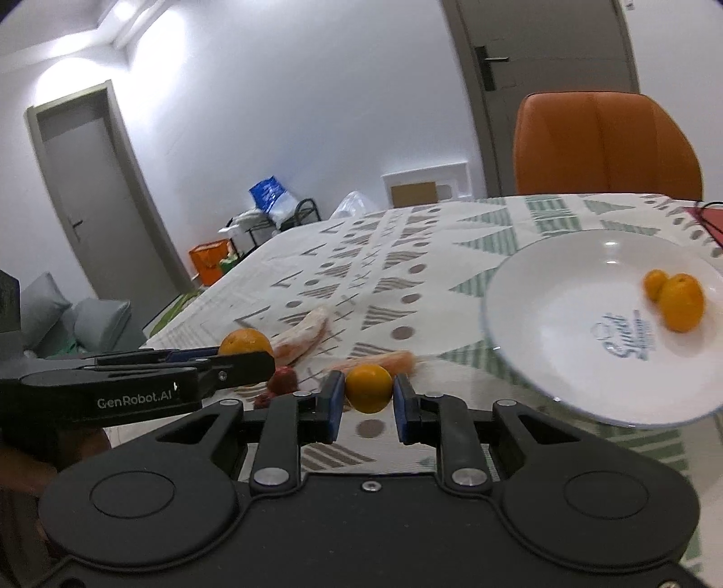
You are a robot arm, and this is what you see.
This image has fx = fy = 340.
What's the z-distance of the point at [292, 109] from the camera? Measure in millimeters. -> 1643
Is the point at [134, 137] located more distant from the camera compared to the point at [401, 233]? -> yes
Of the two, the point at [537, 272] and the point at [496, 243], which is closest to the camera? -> point at [537, 272]
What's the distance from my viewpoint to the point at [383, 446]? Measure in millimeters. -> 188
